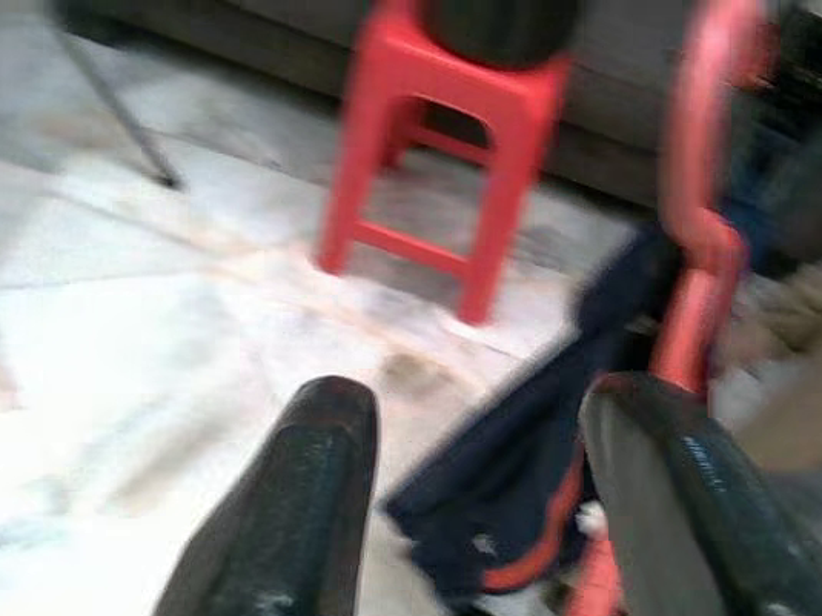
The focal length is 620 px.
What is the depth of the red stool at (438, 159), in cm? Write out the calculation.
Physical size ≈ 28.4 cm
Edge pixels: (345, 126), (524, 191)
Apparent size = √((524 − 345)² + (191 − 126)²) = 190 px
Distance from the camera = focal length × physical size / apparent size = 620 × 28.4 / 190 = 92.7 cm
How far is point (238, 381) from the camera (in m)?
0.955
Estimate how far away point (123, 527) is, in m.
0.813
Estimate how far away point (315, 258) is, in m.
1.121
